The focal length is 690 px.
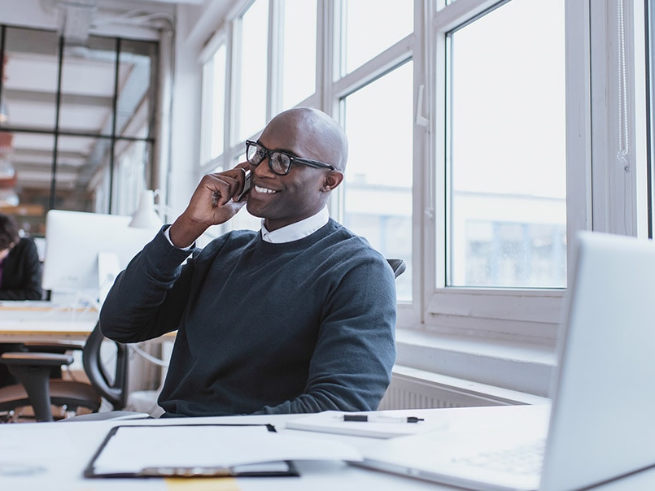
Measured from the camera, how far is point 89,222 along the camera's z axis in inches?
125

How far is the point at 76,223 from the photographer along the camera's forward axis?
3149mm

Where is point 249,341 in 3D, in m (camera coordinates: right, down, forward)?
(-0.17, 0.20, 1.47)

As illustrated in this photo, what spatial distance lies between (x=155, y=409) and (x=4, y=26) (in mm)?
5791

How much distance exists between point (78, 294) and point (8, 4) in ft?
12.9

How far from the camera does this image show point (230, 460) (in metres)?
0.74

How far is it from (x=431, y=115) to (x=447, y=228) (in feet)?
1.36

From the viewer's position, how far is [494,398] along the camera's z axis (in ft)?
5.56

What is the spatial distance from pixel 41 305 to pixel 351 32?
91.6 inches

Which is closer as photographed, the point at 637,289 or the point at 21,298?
the point at 637,289

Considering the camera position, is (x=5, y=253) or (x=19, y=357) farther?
(x=5, y=253)

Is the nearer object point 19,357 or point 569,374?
point 569,374

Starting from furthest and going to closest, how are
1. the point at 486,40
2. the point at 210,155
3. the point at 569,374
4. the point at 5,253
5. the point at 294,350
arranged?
the point at 210,155 > the point at 5,253 > the point at 486,40 > the point at 294,350 > the point at 569,374

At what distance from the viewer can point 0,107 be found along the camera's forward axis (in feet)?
20.7

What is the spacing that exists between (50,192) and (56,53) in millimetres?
1305

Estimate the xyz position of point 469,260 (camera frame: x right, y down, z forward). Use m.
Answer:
(0.50, 0.05, 2.48)

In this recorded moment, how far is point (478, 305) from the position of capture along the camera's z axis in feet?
7.33

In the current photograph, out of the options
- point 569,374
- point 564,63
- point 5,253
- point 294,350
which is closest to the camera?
point 569,374

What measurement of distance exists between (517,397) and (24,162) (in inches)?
230

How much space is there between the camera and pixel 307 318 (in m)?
1.46

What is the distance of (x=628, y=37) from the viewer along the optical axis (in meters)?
1.70

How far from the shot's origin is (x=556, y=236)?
2049 millimetres

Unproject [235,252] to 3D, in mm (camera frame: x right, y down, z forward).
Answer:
(-231, 17, 1736)
